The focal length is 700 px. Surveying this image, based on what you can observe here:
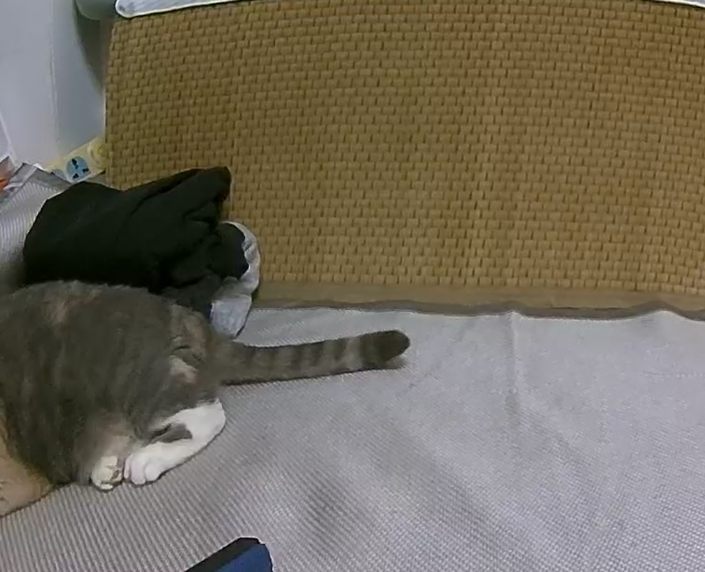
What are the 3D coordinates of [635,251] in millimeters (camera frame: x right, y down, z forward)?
(342, -47, 818)

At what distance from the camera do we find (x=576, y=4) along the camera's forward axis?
30.76 inches

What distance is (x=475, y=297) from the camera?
0.844m

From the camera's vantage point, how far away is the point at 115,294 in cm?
63.1

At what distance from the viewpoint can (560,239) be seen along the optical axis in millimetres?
833

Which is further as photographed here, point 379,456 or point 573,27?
point 573,27

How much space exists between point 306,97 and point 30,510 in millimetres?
572

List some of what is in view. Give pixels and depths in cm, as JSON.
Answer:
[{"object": "bed", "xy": [504, 465], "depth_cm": 53.7}, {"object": "woven headboard", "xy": [504, 148], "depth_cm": 83.0}, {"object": "cat", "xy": [37, 400], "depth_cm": 53.0}]

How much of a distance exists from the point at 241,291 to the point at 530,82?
42.2 cm

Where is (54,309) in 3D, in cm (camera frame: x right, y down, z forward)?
(-26.6, 1.3, 59.1)

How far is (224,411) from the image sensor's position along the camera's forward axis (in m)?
0.641

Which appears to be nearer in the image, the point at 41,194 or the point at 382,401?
the point at 382,401

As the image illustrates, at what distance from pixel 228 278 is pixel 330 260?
0.463 ft

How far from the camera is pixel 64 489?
537mm

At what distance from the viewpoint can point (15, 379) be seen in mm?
531

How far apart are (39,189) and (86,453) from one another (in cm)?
43.5

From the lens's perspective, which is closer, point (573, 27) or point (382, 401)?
point (382, 401)

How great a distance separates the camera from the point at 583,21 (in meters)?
0.784
